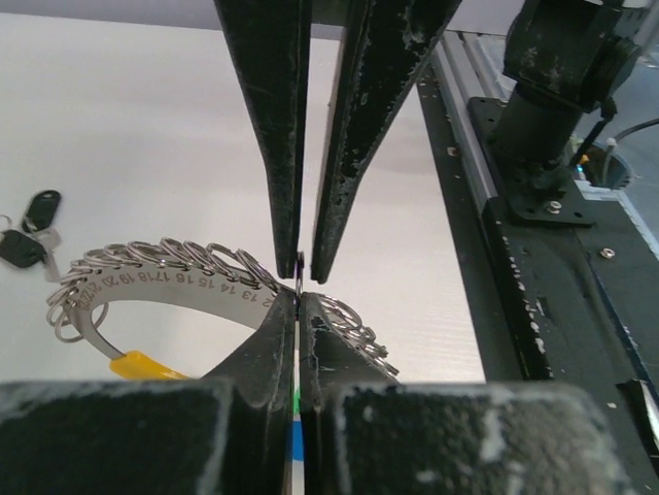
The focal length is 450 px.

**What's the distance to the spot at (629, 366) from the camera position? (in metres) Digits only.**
0.290

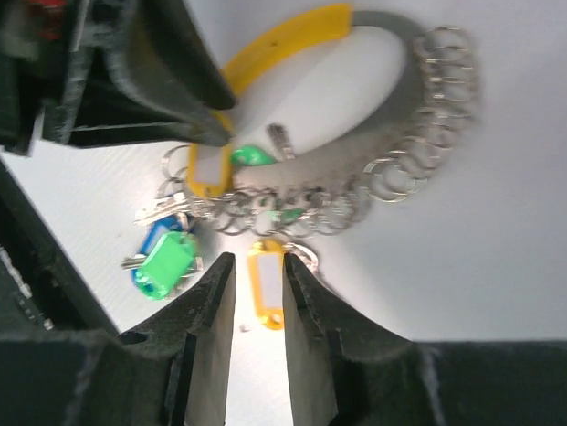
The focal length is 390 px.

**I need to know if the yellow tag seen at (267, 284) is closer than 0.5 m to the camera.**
yes

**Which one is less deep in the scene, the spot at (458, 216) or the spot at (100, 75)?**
spot at (100, 75)

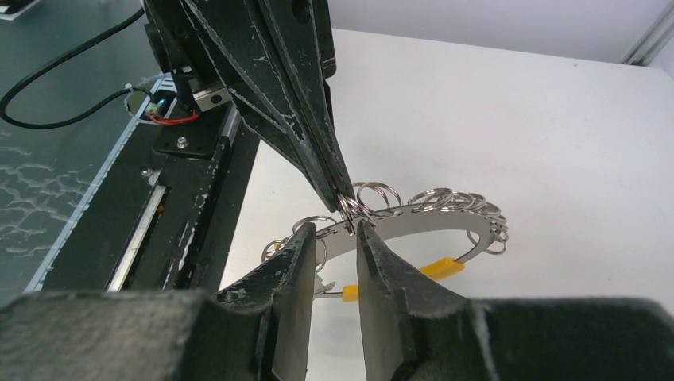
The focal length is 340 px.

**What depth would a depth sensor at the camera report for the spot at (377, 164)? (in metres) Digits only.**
0.435

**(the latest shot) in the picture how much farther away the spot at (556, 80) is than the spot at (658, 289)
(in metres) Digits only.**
0.215

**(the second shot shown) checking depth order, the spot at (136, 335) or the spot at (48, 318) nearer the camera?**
spot at (136, 335)

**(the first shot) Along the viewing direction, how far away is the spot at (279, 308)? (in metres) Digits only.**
0.123

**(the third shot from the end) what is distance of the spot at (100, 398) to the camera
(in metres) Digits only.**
0.032

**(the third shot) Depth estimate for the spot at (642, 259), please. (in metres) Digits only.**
0.384

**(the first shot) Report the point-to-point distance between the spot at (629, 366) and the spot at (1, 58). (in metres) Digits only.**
0.675

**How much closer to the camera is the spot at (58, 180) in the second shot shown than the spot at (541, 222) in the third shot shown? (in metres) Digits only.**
0.156

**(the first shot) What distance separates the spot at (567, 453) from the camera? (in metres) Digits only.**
0.031

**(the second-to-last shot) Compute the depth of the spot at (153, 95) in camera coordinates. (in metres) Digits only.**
0.135

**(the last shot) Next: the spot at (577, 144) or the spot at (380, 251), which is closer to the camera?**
spot at (380, 251)

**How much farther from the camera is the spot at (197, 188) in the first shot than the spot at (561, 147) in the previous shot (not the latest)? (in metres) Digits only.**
0.193

